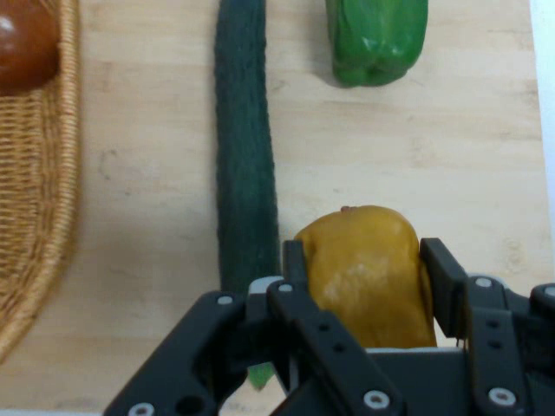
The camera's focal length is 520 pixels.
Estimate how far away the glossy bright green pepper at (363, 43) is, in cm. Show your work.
Real size: about 5.8 cm
Endpoints: (331, 43), (422, 43)
Apparent size = 422 - 331 = 91 px
Depth = focal length * real size / apparent size = 520 * 5.8 / 91 = 33.1 cm
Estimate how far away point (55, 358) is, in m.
0.33
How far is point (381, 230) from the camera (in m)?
0.19
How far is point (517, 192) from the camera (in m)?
0.36
